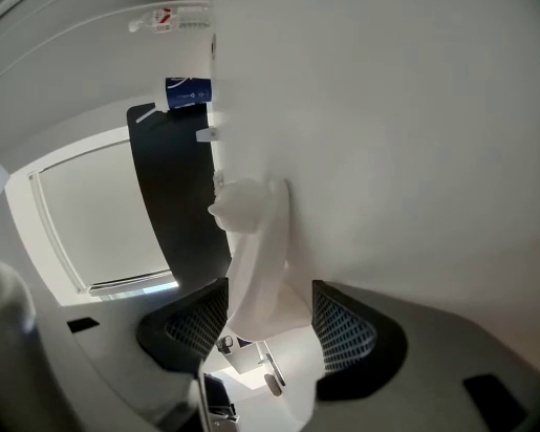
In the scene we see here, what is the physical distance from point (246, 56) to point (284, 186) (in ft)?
0.53

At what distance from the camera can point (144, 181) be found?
1.272 feet

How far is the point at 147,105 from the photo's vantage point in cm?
31.2

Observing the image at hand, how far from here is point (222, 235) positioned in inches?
22.14

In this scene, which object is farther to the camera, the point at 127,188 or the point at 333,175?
the point at 127,188

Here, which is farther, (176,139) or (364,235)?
(176,139)

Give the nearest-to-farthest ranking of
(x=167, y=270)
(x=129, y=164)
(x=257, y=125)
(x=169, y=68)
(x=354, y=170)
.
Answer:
(x=354, y=170), (x=257, y=125), (x=169, y=68), (x=129, y=164), (x=167, y=270)

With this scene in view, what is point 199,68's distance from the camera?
382mm

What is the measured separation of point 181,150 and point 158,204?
0.18m

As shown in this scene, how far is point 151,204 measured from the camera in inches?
16.55

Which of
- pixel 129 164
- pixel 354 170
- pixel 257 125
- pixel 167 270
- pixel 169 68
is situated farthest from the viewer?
pixel 167 270

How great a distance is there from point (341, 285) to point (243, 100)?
0.22 metres

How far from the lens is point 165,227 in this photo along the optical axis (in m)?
0.46

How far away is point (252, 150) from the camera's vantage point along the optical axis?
0.18m

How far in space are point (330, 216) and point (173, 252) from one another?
570 millimetres

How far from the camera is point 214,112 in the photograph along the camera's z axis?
0.37 metres

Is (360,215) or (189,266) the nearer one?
(360,215)

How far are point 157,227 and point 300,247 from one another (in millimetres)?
503

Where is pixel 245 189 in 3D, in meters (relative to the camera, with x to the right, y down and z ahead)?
(-0.021, -0.023, 0.133)

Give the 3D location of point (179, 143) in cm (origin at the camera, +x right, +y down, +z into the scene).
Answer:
(-26.4, -20.9, 39.3)

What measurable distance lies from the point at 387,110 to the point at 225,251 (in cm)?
61.2

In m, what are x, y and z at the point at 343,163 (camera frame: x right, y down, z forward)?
(0.038, -0.026, 0.074)

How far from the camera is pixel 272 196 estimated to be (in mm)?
131
